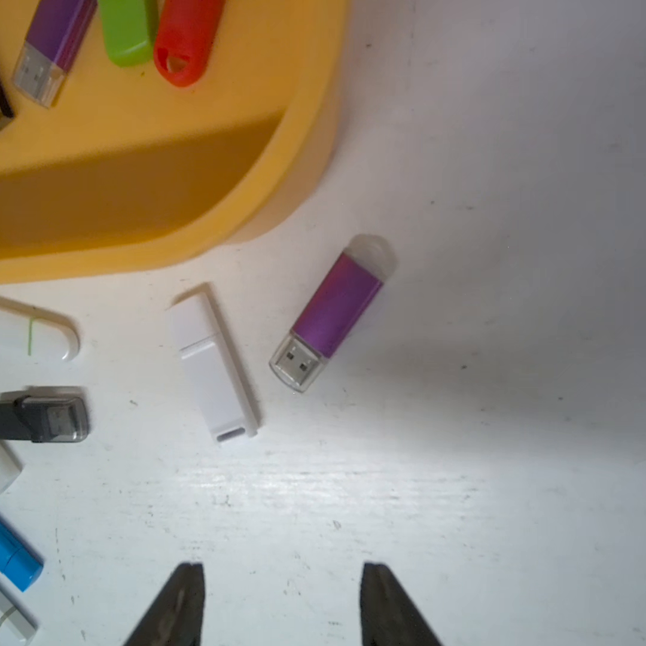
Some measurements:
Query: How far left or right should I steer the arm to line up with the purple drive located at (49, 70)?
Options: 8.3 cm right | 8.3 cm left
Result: 8.3 cm left
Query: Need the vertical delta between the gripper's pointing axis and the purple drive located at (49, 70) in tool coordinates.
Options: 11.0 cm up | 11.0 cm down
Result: 11.0 cm up
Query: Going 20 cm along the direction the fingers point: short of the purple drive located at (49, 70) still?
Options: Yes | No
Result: No
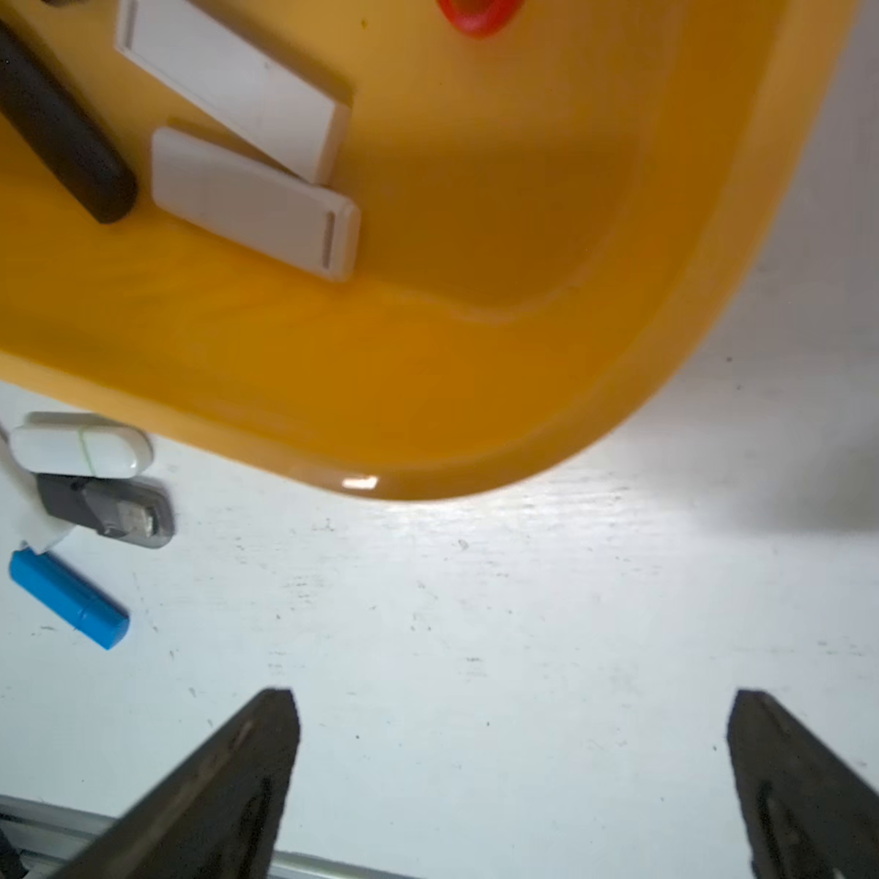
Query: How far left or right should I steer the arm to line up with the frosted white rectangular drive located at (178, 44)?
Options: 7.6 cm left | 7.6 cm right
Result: 7.6 cm left
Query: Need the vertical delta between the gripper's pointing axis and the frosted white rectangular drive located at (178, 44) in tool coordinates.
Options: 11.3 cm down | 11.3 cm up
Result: 11.3 cm up
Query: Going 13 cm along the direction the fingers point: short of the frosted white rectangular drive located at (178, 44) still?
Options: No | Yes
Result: No
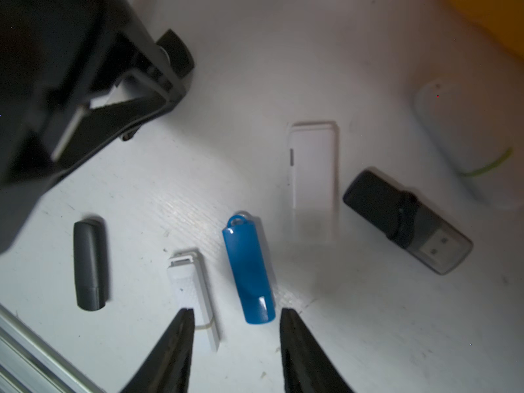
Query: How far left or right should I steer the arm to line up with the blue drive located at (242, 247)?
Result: 0.6 cm right
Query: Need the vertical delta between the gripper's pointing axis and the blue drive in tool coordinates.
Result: 1.7 cm up
